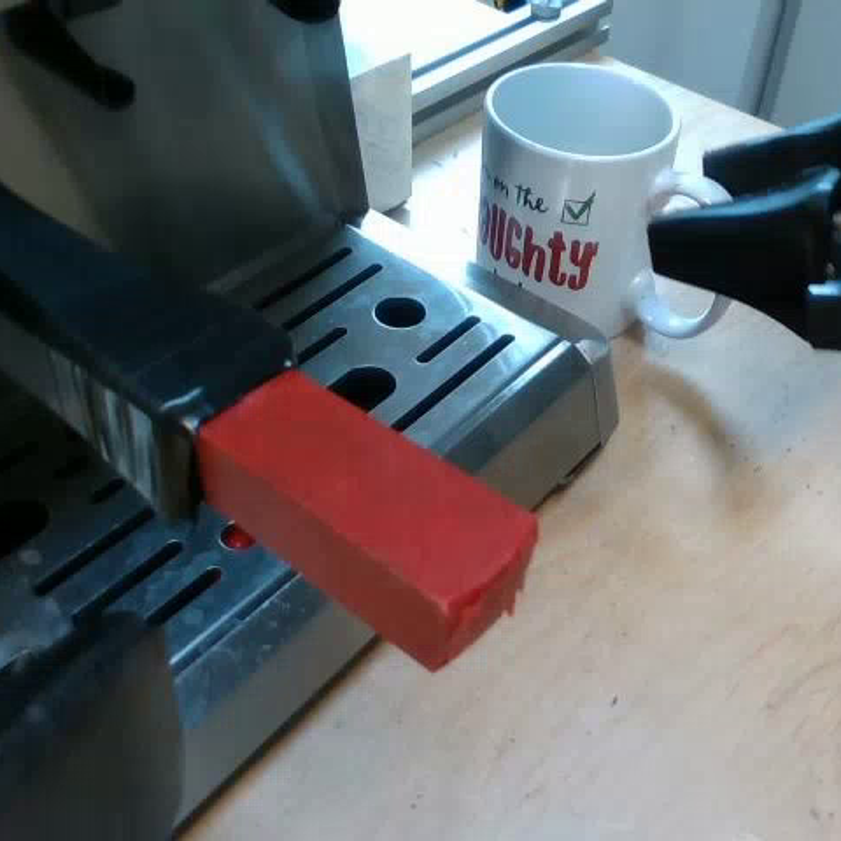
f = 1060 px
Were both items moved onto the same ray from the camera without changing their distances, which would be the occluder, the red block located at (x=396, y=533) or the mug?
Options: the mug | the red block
the red block
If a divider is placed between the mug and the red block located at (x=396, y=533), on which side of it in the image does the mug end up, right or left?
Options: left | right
right
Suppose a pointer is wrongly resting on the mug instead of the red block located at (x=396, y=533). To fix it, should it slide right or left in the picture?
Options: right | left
left
